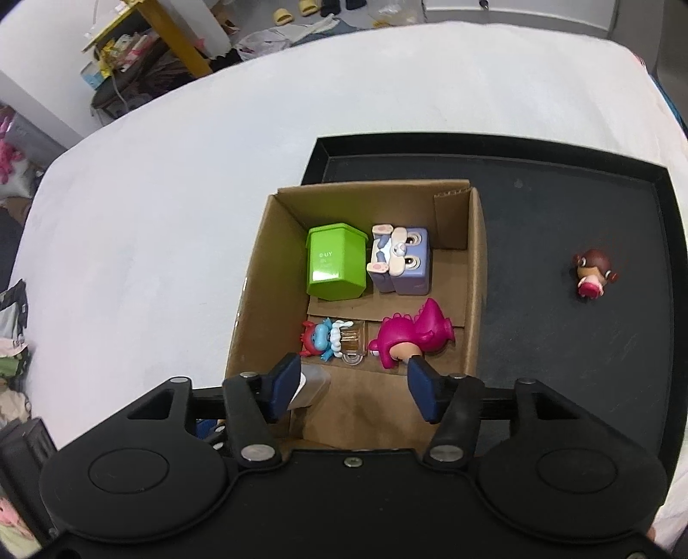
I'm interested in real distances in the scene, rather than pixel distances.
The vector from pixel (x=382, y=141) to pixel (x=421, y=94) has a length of 111 mm.
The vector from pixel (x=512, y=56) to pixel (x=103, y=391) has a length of 786 mm.
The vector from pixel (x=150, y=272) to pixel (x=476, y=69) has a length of 534 mm.
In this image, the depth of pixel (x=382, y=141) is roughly 315 mm.
